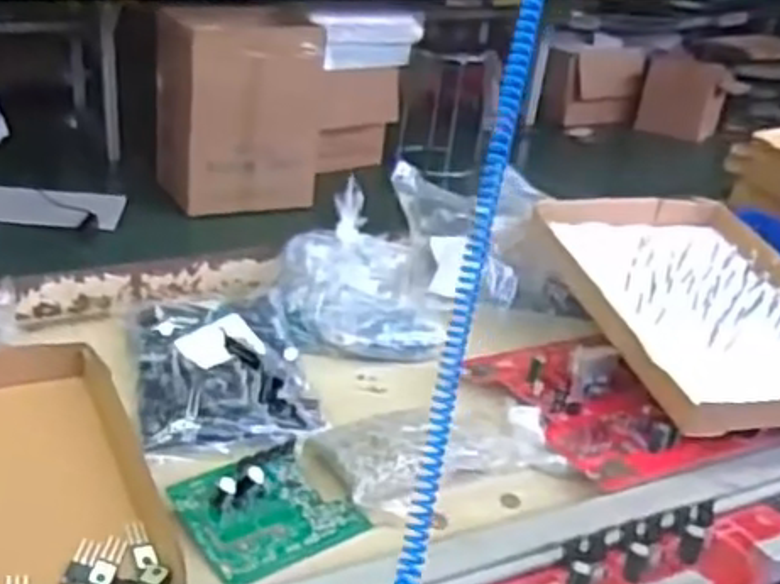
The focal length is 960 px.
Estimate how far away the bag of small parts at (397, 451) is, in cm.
80.2
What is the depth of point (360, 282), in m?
0.92
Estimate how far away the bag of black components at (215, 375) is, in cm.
85.3
